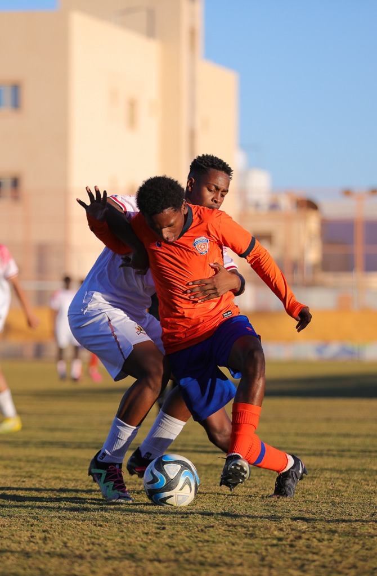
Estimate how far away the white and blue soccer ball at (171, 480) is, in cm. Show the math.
Edges: (143, 480), (199, 480)
Physical size ≈ 30.2 cm
Size in pixels = 199 - 143 = 56 px
Focal length ≈ 1790 px
Distance from the camera = focal length · physical size / size in pixels = 1790 · 30.2 / 56 = 965.3 cm
